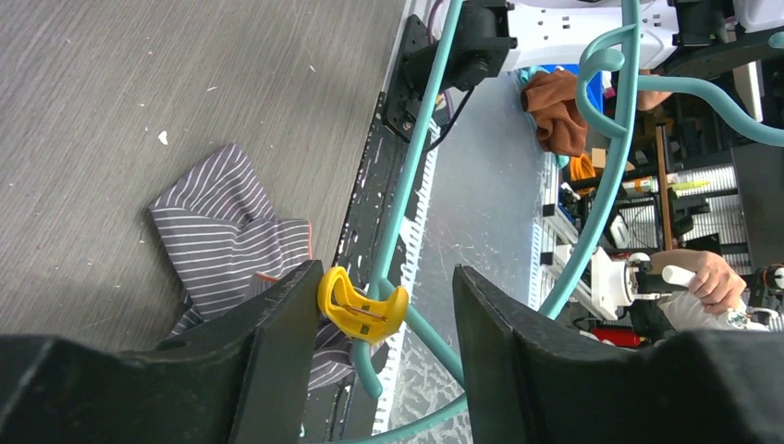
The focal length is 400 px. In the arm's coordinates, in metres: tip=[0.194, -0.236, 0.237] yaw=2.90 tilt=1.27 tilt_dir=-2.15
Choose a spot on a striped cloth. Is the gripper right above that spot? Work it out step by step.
Striped cloth: at (229, 242)
Spot straight below the gripper: (168, 299)
Offset right in the image ≈ 0.034 m
Offset up in the image ≈ 0.045 m
Image right, in the arm's axes = (cos(yaw), sin(yaw)) = (cos(2.90), sin(2.90)) = (-0.971, 0.239)
Image up, in the arm's axes = (-sin(yaw), cos(yaw)) = (-0.239, -0.971)
Move = offset right × image right + offset up × image up = 0.034 × (-0.971, 0.239) + 0.045 × (-0.239, -0.971) = (-0.044, -0.036) m
Goal = tip + move = (0.194, -0.236) + (-0.044, -0.036) = (0.150, -0.272) m
Length of the move = √((-0.044)² + (-0.036)²) = 0.057 m
Lined up (within 0.02 m)? 0.057 ≥ 0.02, so no
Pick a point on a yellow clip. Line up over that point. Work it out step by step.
Yellow clip: at (368, 319)
Spot straight below the gripper: (168, 299)
Offset right in the image ≈ -0.006 m, ignoring height (the point only appears right of the landing spot because of the viewpoint)
Offset up in the image ≈ -0.018 m
Image right, in the arm's axes = (cos(yaw), sin(yaw)) = (cos(2.90), sin(2.90)) = (-0.971, 0.239)
Image up, in the arm's axes = (-sin(yaw), cos(yaw)) = (-0.239, -0.971)
Move = offset right × image right + offset up × image up = -0.006 × (-0.971, 0.239) + (-0.018) × (-0.239, -0.971) = (0.010, 0.016) m
Goal = tip + move = (0.194, -0.236) + (0.010, 0.016) = (0.204, -0.220) m
Length of the move = √(0.010² + 0.016²) = 0.019 m
Lined up before the move (within 0.02 m)? 0.019 < 0.02, so yes
